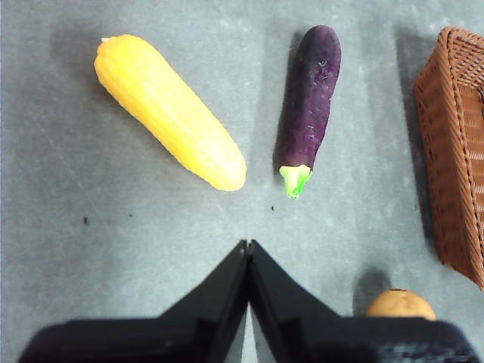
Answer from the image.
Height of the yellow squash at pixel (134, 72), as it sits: 4 centimetres
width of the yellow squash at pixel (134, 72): 4 centimetres
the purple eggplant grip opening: 4 centimetres
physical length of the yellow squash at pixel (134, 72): 14 centimetres
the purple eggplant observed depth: 31 centimetres
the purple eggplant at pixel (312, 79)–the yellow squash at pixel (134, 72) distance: 16 centimetres
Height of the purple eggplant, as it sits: 4 centimetres
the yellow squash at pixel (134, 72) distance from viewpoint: 22 centimetres
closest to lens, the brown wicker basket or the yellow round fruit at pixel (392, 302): the yellow round fruit
